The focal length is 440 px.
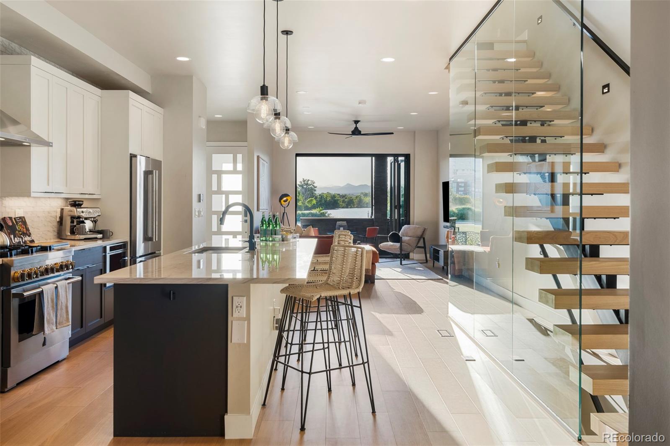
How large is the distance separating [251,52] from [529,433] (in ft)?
14.2

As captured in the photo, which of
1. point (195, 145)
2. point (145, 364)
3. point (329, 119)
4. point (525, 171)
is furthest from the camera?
point (329, 119)

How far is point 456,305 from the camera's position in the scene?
464cm

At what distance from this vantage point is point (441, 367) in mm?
3502

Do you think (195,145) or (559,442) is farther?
(195,145)

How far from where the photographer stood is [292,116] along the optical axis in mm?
8492

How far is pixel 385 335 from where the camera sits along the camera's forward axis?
4348mm

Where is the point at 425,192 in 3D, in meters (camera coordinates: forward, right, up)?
(10.33, 2.10, 0.71)

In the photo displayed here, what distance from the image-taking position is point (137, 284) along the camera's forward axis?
2.38 m

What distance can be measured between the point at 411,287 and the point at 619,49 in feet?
14.6

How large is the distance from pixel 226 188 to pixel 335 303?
592 centimetres

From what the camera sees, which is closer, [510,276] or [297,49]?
[510,276]

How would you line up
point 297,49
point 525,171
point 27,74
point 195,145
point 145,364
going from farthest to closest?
point 195,145
point 297,49
point 27,74
point 525,171
point 145,364

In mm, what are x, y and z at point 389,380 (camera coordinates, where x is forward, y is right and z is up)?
(3211, 394, -1138)

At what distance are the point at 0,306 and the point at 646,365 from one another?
12.0 ft

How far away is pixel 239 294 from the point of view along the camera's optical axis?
7.81 ft

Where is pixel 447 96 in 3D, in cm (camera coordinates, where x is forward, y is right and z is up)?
(689, 175, 196)

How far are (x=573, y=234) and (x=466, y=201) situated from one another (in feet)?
6.11

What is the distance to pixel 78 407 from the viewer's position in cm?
276

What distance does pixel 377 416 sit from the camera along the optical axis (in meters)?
2.65

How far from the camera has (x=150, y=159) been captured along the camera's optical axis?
535 cm

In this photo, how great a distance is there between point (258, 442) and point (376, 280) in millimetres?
5467

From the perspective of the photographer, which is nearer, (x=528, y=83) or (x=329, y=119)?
(x=528, y=83)
